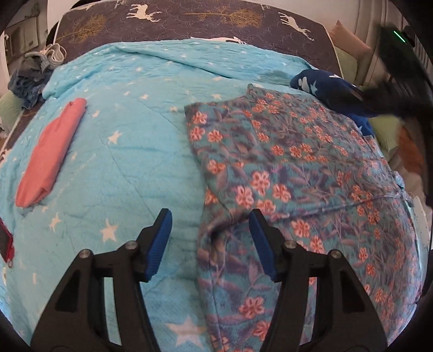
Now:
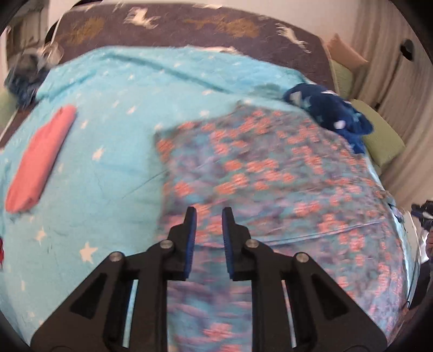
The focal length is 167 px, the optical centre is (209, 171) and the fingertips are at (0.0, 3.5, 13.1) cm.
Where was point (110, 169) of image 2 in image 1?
[128, 150]
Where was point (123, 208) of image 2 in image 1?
[145, 184]
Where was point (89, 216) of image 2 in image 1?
[108, 196]
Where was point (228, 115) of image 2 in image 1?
[239, 97]
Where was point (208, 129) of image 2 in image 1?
[223, 109]
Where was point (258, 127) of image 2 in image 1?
[271, 108]
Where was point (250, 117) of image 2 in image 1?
[262, 99]
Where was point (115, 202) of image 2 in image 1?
[135, 180]
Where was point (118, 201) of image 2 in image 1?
[138, 178]
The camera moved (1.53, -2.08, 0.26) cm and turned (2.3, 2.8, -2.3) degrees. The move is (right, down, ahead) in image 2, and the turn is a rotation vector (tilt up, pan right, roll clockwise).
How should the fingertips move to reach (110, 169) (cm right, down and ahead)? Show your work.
Same point in image 1: (128, 150)
Lens distortion: too large to triangulate
Estimated depth: about 18.4 cm
Right of the camera: about -12.5 cm
Down from the camera: about -0.2 cm
Offset = (right, down, depth) - fingertips = (-12.5, -0.2, 18.4) - (0.0, 3.5, 13.1) = (-12.5, -3.7, 5.3) cm
Would the fingertips close on that exact spot? no
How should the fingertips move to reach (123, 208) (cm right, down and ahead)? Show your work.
Same point in image 1: (145, 184)
Lens distortion: too large to triangulate
Estimated depth: about 15.1 cm
Right of the camera: about -8.8 cm
Down from the camera: about 3.8 cm
Offset = (right, down, depth) - fingertips = (-8.8, 3.8, 15.1) - (0.0, 3.5, 13.1) = (-8.8, 0.3, 2.0) cm
Would the fingertips close on that exact spot? no
